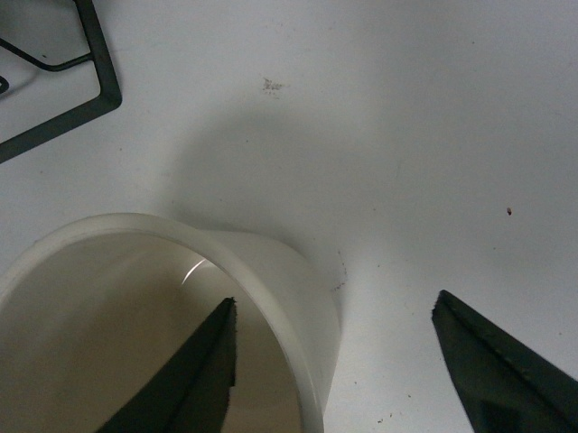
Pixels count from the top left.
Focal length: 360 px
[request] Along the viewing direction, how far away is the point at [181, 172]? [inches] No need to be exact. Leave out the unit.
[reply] 7
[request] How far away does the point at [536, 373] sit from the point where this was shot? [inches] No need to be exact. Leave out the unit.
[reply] 3
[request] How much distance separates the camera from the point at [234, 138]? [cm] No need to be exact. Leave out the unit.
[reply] 17
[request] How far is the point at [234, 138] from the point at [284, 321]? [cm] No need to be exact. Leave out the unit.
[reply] 12
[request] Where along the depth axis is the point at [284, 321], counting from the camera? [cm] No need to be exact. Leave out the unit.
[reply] 8
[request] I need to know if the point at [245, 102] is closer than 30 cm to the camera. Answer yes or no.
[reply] yes
